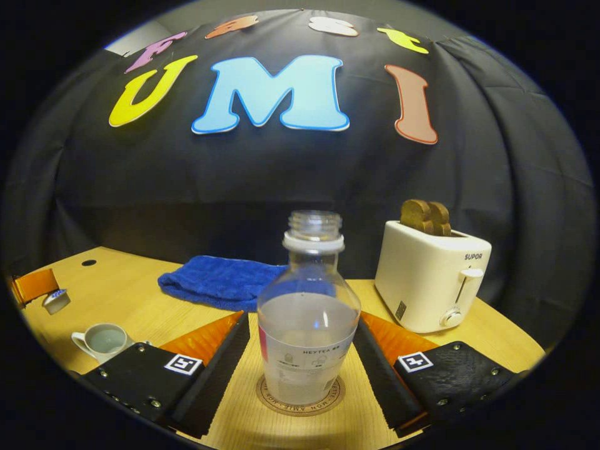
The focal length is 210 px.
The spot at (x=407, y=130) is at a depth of 38.7 cm.
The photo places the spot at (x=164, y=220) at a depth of 40.7 cm.
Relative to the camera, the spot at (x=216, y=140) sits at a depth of 36.7 cm.
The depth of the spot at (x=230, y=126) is 36.1 cm.
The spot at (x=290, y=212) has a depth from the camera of 40.2 cm.
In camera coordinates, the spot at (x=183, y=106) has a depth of 34.5 cm.
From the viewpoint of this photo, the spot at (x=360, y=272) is 43.7 cm away.
